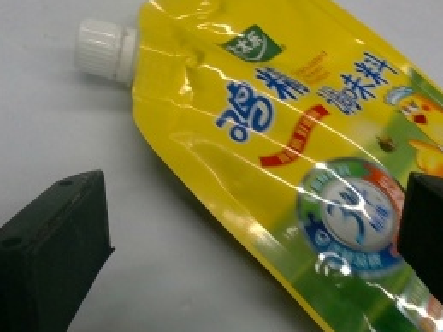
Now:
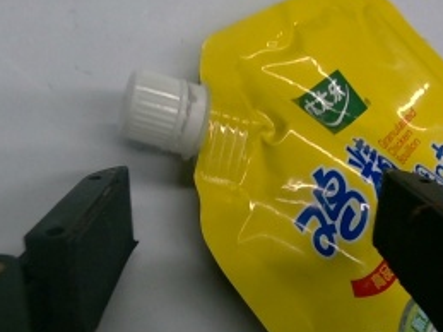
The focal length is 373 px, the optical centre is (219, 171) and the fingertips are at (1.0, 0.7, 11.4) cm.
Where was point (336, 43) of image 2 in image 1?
[256, 8]
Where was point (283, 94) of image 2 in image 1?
[207, 40]
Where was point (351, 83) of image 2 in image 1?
[268, 33]
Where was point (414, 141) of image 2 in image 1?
[325, 73]
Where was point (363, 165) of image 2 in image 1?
[269, 79]
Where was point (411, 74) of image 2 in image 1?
[324, 24]
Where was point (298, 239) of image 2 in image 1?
[218, 133]
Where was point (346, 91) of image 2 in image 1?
[263, 39]
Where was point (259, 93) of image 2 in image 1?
[186, 39]
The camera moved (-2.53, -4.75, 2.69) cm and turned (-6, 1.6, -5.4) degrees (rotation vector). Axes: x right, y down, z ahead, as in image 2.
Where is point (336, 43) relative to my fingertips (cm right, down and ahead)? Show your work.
Match in image 1: (256, 8)
Lens distortion: small
Corrected for the turn = (256, 8) rotated by (6, -1.6, 5.4) degrees = (265, -36)
Parallax in y = -36 - 43 = -79 px
Pixels from centre = -36 - 171 = -207 px
Depth = (focal length * move down - pixels from centre * move ahead) / parallax = (373 * (-4.75) - (-207) * 2.69) / (-79) = (-1771.75 - (-556.83)) / (-79) = -1214.92 / (-79) = 15.4 cm
Right of the camera = (x - centre x) * depth / focal length = (336 - 219) * 15.4 / 373 = 4.8 cm
Down from the camera = (y - centre y) * depth / focal length = (43 - 171) * 15.4 / 373 = -5.3 cm
Offset = (right, down, depth) - fingertips = (4.8, -5.3, 15.4) - (1.0, 0.7, 11.4) = (3.8, -6.0, 4.0) cm
Between the fingers? no
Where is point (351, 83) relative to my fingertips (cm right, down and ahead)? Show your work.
Match in image 1: (268, 33)
Lens distortion: small
Corrected for the turn = (268, 33) rotated by (6, -1.6, 5.4) degrees = (275, -8)
Parallax in y = -8 - 83 = -91 px
Pixels from centre = -8 - 171 = -179 px
Depth = (focal length * move down - pixels from centre * move ahead) / parallax = (373 * (-4.75) - (-179) * 2.69) / (-91) = (-1771.75 - (-481.51)) / (-91) = -1290.24 / (-91) = 14.2 cm
Right of the camera = (x - centre x) * depth / focal length = (351 - 219) * 14.2 / 373 = 5.0 cm
Down from the camera = (y - centre y) * depth / focal length = (83 - 171) * 14.2 / 373 = -3.4 cm
Offset = (right, down, depth) - fingertips = (5.0, -3.4, 14.2) - (1.0, 0.7, 11.4) = (4.0, -4.1, 2.8) cm
Between the fingers? no
